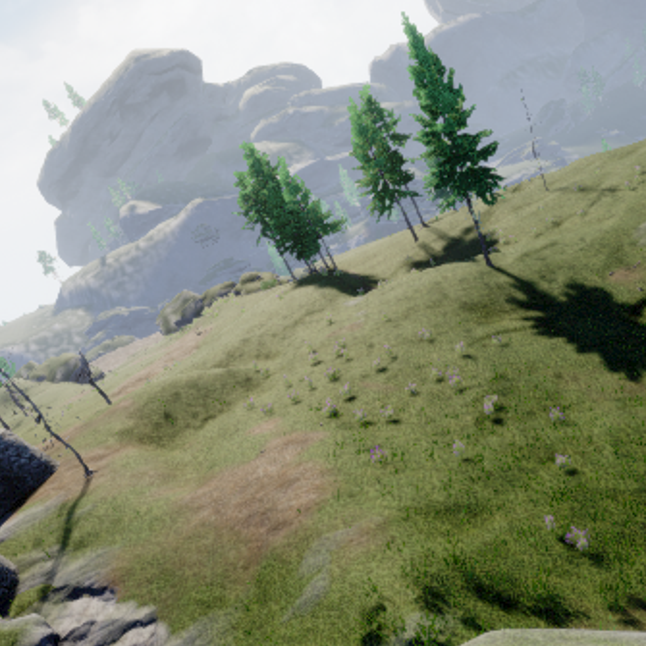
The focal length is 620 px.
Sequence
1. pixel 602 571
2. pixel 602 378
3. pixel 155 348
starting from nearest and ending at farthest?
pixel 602 571
pixel 602 378
pixel 155 348

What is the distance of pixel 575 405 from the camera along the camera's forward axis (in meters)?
24.1

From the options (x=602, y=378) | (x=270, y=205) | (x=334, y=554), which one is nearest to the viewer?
(x=334, y=554)

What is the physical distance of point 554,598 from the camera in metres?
14.5

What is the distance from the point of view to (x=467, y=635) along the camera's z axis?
1308cm

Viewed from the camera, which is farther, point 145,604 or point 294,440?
point 294,440

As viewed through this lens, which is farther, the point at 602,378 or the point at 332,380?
the point at 332,380

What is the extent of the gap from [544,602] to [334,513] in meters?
7.06

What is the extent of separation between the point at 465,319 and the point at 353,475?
16.0 m

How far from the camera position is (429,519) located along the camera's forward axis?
58.7 feet

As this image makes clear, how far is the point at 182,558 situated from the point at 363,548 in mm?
7784

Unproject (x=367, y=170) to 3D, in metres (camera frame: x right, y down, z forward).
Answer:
(4.10, -13.05, 53.94)

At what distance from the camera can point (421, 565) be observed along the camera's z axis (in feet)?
51.1

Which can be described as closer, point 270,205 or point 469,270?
point 469,270

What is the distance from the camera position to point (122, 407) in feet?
123

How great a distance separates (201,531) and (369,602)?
931 cm

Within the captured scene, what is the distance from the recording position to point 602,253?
3535cm

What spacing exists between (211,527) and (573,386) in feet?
51.8

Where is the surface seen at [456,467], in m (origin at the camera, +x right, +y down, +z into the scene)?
(4.69, 5.06, 20.87)

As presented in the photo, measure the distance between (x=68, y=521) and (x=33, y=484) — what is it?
694cm

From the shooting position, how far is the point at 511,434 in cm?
2300

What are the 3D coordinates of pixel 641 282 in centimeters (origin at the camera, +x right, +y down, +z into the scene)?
(1703, -212, 3152)

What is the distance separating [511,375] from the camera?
27.3 meters
